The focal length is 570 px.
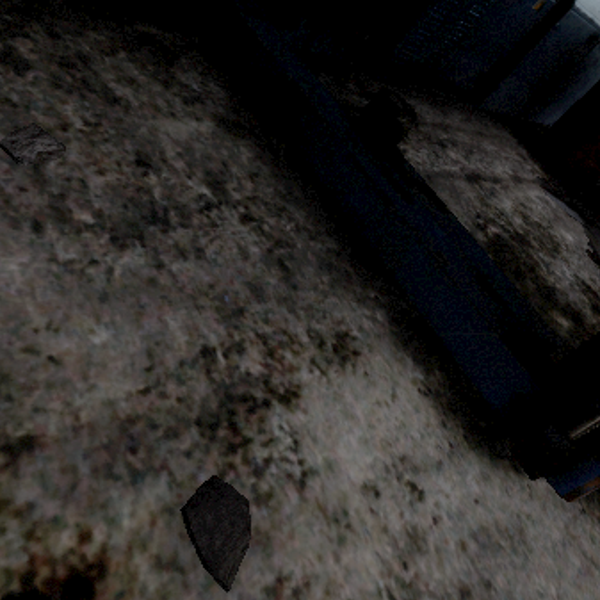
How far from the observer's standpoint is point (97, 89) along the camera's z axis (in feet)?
6.11

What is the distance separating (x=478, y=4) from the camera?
3582 mm

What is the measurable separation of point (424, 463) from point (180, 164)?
121 cm

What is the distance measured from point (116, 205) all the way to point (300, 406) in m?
0.76

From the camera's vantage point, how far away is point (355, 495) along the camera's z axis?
150cm

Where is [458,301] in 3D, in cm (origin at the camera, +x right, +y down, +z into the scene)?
(52, 0, 186)

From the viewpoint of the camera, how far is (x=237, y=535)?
124cm

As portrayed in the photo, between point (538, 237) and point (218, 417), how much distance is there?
2.80 metres

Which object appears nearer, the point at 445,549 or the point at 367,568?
the point at 367,568

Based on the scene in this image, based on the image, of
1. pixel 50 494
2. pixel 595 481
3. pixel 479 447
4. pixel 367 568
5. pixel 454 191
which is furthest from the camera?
pixel 454 191

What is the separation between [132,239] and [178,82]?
926 mm

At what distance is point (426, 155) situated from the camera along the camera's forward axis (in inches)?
129

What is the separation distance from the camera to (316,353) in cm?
173

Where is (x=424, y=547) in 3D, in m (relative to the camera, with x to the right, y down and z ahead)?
(0.32, 0.62, 1.54)

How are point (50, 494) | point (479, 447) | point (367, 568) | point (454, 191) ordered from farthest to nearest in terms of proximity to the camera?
point (454, 191) → point (479, 447) → point (367, 568) → point (50, 494)

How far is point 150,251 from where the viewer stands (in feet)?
5.19

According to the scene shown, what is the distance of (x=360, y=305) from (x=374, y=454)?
55cm

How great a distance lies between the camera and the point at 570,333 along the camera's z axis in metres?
2.89

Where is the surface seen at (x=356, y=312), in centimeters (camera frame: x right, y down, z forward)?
(20, 3, 196)

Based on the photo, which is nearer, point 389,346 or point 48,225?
point 48,225

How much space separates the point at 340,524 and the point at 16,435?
29.5 inches

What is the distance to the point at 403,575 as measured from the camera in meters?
1.45
